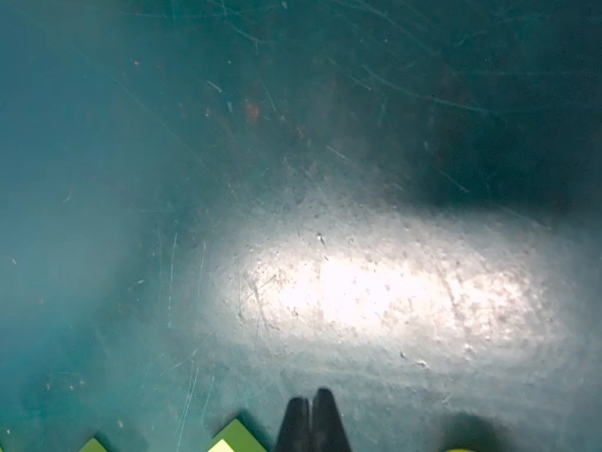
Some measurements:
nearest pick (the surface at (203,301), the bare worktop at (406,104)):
The bare worktop at (406,104)
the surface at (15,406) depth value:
27.8 centimeters
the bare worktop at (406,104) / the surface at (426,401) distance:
10.3 centimeters
